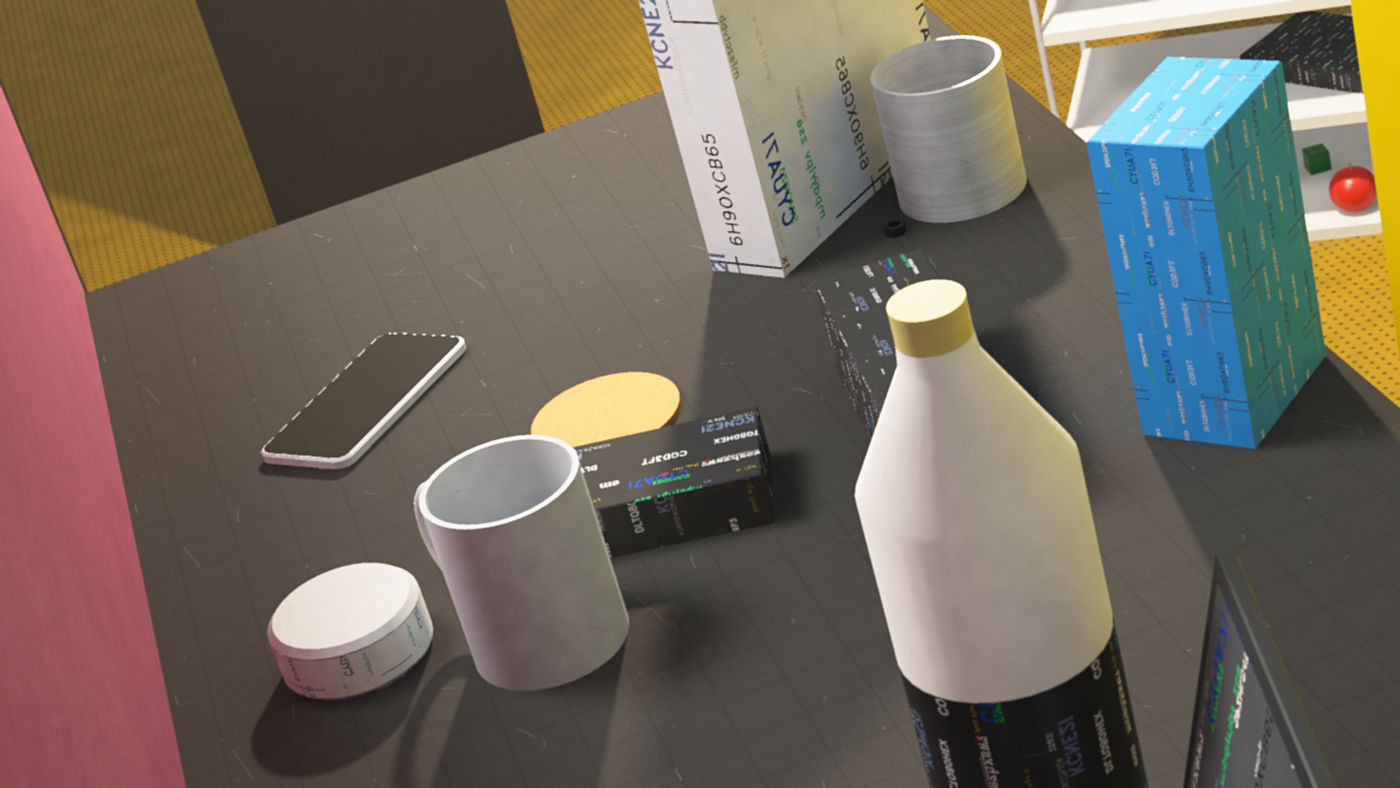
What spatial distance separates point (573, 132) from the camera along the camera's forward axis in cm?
202.5

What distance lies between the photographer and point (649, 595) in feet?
4.805

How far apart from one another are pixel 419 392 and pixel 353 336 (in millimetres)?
121

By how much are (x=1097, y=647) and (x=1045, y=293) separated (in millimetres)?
603

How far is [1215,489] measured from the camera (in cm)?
141.9

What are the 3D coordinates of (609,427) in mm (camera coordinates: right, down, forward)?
(-54, 20, 1623)

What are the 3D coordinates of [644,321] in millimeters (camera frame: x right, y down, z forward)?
(-35, -46, 1738)

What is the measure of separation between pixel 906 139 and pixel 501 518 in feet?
1.414

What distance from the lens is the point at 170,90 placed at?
4977mm

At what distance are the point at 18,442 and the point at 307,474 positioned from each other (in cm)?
44.8

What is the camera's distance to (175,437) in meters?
1.759

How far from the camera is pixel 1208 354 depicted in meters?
1.424

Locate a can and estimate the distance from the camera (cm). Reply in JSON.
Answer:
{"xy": [350, 632], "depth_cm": 144.0}

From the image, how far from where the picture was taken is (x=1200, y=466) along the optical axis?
1.441 metres

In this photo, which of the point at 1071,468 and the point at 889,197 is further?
the point at 889,197

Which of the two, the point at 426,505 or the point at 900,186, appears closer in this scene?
the point at 426,505

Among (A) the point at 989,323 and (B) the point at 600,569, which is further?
(A) the point at 989,323

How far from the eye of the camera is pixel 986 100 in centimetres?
171.8

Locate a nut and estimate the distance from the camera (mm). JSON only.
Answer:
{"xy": [895, 228], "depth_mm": 1748}
